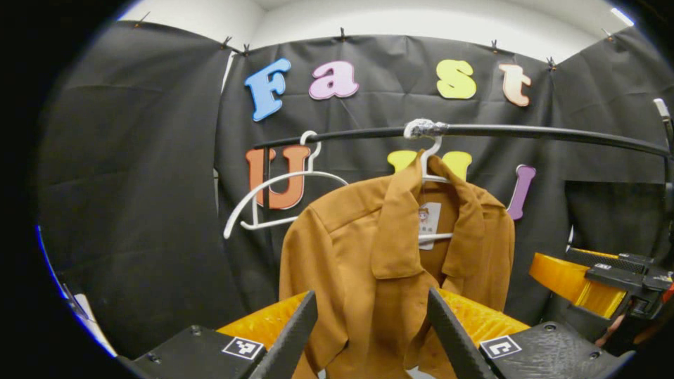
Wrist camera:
The camera depth at the shirt at (389, 275) is 257 millimetres.
The camera depth at the black rail at (524, 131) is 200 millimetres.
The camera depth at the surface at (292, 240) is 284 millimetres.
The camera depth at the surface at (528, 105) is 642 millimetres.
The camera depth at the surface at (451, 180) is 273 millimetres.
The camera depth at the surface at (225, 188) is 985 millimetres.
As far as I can tell, the surface at (379, 54) is 824 millimetres from the camera.
